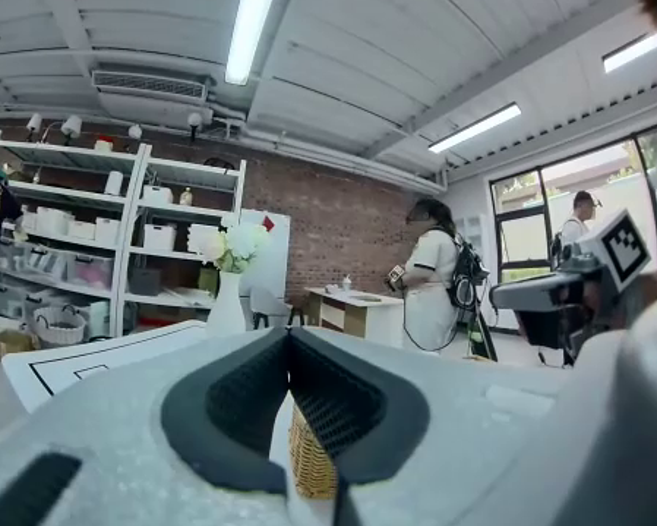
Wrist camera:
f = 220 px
- Between the spot at (239,50) and the spot at (230,197), which is at greater depth?
- the spot at (230,197)
- i need the depth for the spot at (489,246)
No need to be exact.
- about 3.5 meters
- Tell me the distance from the camera to the spot at (267,139). No need to be exact.
- about 2.4 meters
